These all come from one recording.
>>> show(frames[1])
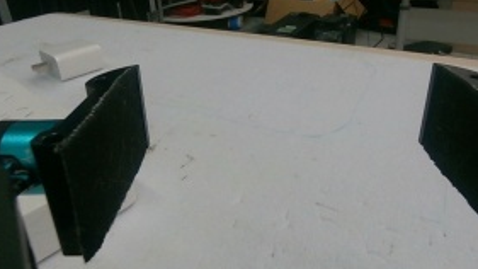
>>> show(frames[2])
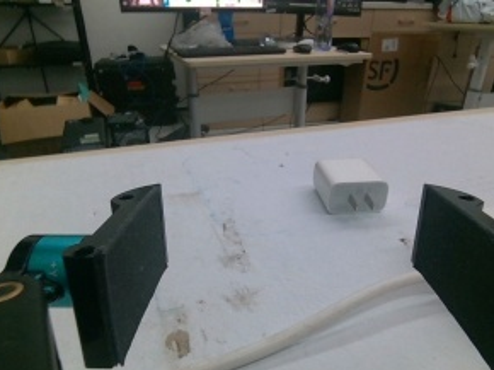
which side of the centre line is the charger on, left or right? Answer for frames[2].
right
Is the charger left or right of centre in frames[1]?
left
